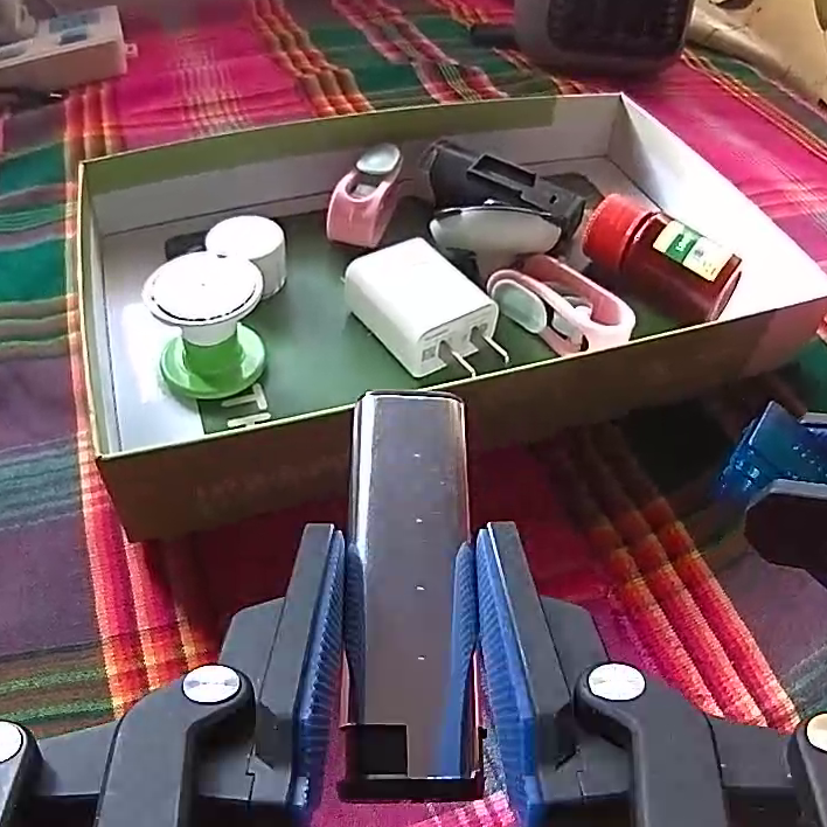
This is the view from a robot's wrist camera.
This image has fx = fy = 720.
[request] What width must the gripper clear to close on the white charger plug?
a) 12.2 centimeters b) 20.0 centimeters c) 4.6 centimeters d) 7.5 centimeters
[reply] c
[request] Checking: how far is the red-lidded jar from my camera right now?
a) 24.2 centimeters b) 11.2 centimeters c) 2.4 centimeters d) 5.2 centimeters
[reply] a
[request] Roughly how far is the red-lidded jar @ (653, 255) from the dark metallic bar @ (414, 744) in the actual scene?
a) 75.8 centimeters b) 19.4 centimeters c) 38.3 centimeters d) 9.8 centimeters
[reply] b
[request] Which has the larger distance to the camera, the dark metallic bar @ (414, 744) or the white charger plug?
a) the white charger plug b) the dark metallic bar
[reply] a
